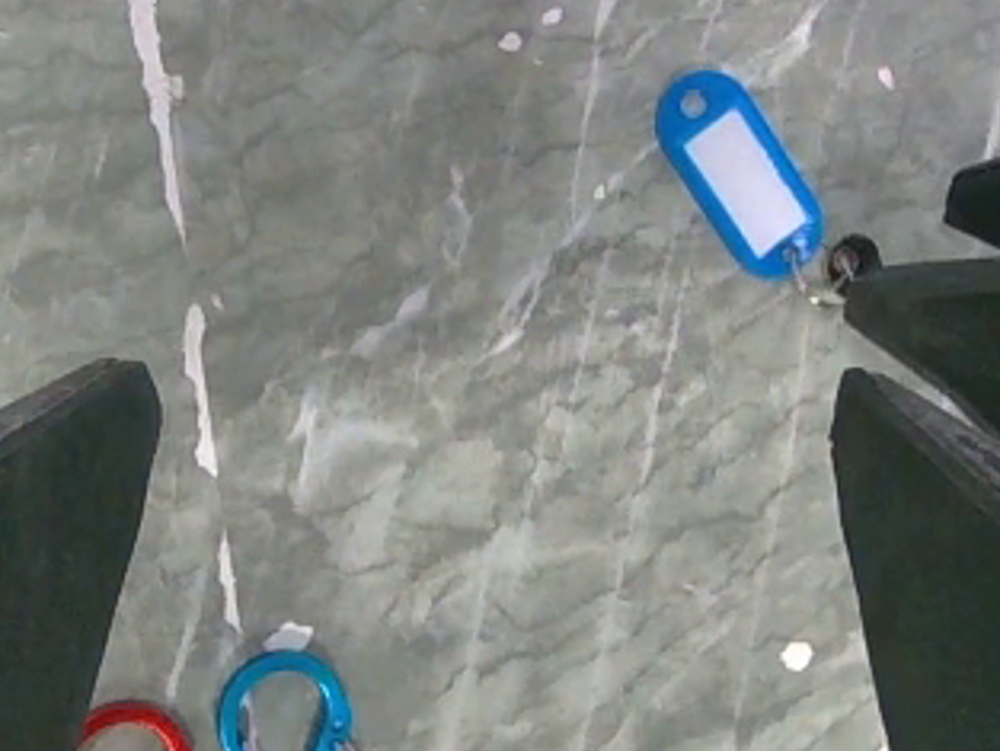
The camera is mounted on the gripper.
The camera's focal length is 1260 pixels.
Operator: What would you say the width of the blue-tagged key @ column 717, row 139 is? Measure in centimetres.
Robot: about 2.1 cm
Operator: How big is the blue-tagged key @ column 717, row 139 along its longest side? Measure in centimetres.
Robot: about 4.8 cm
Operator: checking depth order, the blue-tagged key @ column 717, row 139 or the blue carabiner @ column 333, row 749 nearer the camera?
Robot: the blue carabiner
